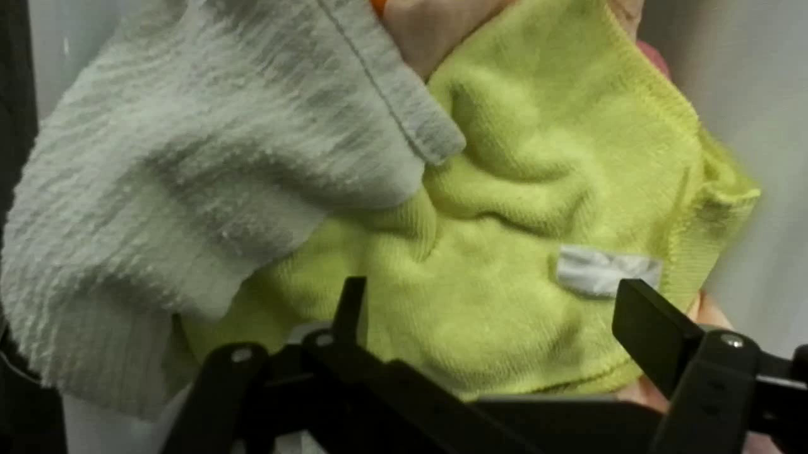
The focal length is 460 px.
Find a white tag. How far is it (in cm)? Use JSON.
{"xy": [596, 268], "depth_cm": 17.5}
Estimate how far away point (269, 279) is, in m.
0.184
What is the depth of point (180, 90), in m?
0.151
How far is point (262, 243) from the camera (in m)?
0.161
